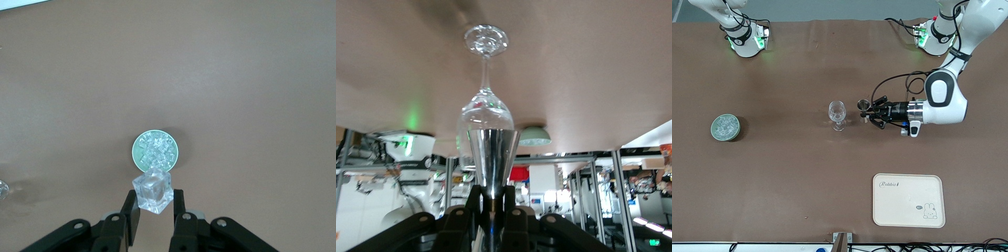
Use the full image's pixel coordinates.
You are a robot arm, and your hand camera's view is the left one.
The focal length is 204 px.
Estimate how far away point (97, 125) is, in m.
0.63
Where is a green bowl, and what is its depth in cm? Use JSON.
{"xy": [138, 156], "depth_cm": 60.2}
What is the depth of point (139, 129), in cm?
63.3
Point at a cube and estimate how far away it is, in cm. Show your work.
Location: (153, 190)
Edge pixels: (149, 169), (160, 212)
Size in pixels = √((160 − 149)² + (212 − 169)²) = 44 px
Actual size ≈ 3.4 cm
Distance = focal length × actual size / size in pixels = 204 × 3.4 / 44 = 15.8 cm
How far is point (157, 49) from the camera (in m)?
0.60
